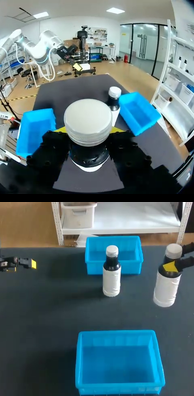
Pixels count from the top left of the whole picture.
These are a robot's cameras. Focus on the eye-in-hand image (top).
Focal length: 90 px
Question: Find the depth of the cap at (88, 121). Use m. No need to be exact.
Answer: 0.07

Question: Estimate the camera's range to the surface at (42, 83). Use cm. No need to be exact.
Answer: 211

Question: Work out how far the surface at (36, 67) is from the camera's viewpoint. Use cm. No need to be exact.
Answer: 282

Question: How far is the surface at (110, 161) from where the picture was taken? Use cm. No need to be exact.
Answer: 25

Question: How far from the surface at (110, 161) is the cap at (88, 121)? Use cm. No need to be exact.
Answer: 30

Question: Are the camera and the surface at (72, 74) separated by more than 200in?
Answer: no

